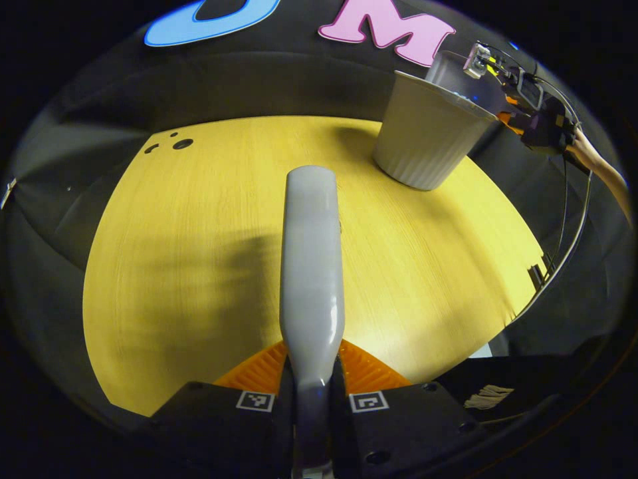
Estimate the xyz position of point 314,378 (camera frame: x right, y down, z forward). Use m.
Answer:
(-0.002, 0.080, 0.087)

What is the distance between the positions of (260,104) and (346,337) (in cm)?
64.8

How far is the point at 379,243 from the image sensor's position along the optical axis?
312 mm

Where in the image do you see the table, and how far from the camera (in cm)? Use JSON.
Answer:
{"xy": [167, 266], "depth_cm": 23.1}

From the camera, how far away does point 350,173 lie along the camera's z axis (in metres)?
0.405

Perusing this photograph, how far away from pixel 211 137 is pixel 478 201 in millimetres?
731

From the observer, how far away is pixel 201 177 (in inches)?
13.24

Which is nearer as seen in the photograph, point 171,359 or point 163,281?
point 171,359

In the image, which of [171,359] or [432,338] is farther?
[432,338]

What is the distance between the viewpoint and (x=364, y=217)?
340 mm

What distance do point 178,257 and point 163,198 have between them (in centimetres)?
14.8

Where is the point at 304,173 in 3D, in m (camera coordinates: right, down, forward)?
(-0.010, -0.052, 0.143)

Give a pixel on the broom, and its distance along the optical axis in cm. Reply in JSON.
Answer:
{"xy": [311, 266], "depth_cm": 11.3}

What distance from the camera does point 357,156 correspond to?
1.495 ft

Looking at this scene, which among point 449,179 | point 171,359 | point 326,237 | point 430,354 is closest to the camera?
point 326,237

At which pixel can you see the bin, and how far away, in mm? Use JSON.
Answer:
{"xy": [427, 132], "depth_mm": 294}

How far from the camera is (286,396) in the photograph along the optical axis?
2.78 inches

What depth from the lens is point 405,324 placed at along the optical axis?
0.786ft

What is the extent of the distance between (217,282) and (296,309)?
0.573ft

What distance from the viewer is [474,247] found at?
1.147 feet
